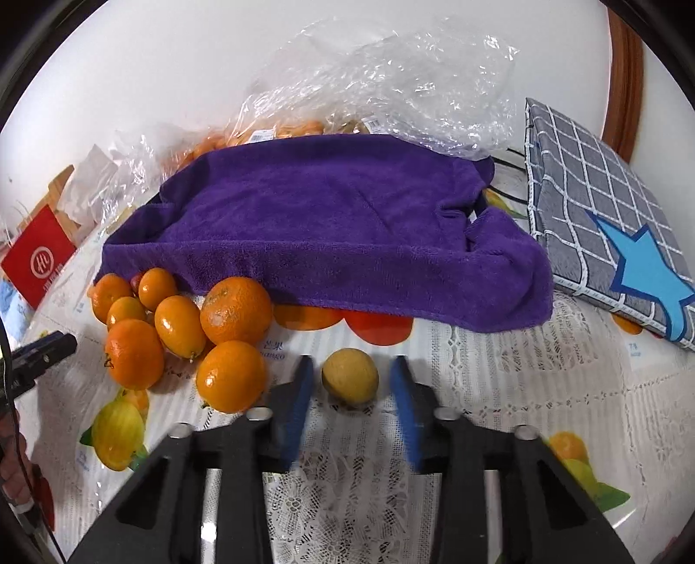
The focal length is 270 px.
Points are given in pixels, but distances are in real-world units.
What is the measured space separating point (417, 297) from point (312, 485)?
105mm

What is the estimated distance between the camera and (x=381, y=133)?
10.80 inches

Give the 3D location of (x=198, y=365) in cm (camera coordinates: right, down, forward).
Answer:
(-9.0, 4.1, 13.5)

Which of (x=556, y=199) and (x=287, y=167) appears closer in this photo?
(x=556, y=199)

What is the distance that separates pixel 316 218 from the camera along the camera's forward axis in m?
0.21

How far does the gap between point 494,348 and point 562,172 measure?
0.712 feet

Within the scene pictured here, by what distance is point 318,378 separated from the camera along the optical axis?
0.419 ft

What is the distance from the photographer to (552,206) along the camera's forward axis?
0.18 meters

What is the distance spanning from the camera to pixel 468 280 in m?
0.12

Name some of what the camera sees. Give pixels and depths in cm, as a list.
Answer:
- purple towel [330, 226]: 19.8 cm
- oranges [235, 310]: 12.3 cm
- desk [500, 369]: 12.1 cm

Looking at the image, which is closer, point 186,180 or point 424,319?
point 424,319

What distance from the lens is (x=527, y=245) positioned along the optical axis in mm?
121

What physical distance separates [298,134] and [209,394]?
34.2 centimetres

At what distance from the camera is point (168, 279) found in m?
0.15

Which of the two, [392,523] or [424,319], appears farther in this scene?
[424,319]

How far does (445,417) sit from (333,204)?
189 millimetres

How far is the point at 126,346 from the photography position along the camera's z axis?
10.4 cm

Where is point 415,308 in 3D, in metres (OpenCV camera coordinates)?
(0.034, 0.007, 0.142)
